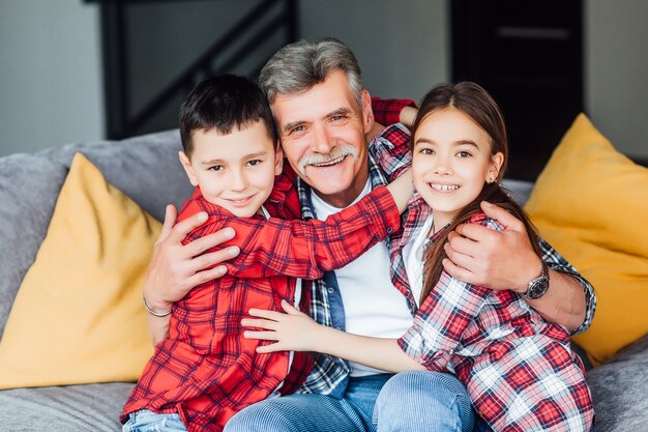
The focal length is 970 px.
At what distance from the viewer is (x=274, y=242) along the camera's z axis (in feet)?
6.33

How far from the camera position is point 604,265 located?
241 cm

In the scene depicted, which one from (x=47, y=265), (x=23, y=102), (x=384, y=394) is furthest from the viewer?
(x=23, y=102)

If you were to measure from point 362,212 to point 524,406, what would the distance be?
1.60 ft

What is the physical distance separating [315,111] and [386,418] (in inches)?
25.9

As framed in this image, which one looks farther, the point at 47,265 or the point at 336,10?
the point at 336,10

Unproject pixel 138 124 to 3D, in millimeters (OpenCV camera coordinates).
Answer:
(-1072, -525, 5605)

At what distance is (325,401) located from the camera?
6.70ft

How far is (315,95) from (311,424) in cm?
68

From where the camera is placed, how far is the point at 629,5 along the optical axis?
5.33 m

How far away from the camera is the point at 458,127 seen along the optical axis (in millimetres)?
1867

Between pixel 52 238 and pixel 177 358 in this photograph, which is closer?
pixel 177 358

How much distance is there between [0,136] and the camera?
567 cm

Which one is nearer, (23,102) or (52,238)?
(52,238)

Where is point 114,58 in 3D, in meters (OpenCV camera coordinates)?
(-1.17, -0.88, 5.44)

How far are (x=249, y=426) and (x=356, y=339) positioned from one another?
0.28m

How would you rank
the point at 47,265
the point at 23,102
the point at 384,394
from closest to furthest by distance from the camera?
the point at 384,394 < the point at 47,265 < the point at 23,102

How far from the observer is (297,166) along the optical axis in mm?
2086

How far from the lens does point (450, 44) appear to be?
5883 millimetres

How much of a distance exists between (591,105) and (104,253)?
3.84 m

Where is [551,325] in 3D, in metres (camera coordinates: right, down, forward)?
(0.45, 0.22, 1.92)

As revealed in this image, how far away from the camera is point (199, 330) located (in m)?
1.98

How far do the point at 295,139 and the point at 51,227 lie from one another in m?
0.72
